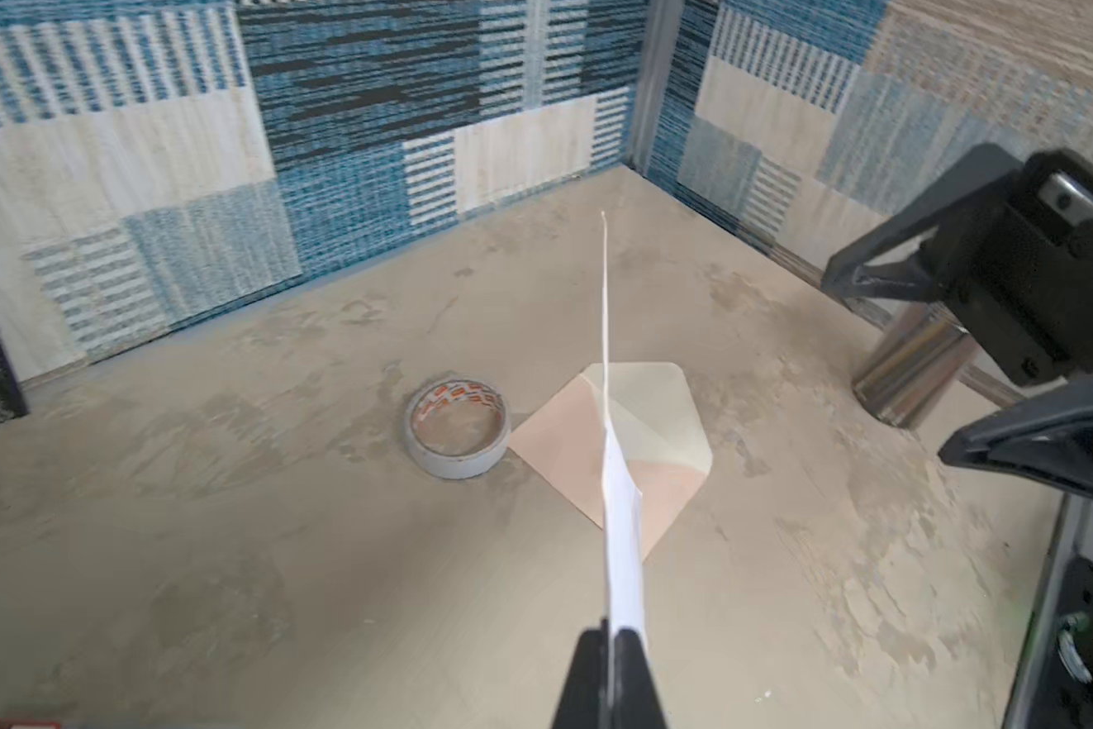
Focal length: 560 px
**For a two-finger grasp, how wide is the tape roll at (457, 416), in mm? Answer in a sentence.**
Side to side, the width of the tape roll at (457, 416) is about 93 mm.

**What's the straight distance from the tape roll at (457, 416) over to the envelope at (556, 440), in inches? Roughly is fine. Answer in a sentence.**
A string stretched from the tape roll at (457, 416) to the envelope at (556, 440) would measure 4 in.

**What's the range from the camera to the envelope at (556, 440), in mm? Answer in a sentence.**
The z-distance from the camera to the envelope at (556, 440) is 522 mm.

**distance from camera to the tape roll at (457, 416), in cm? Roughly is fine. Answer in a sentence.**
In this image, the depth of the tape roll at (457, 416) is roughly 52 cm.

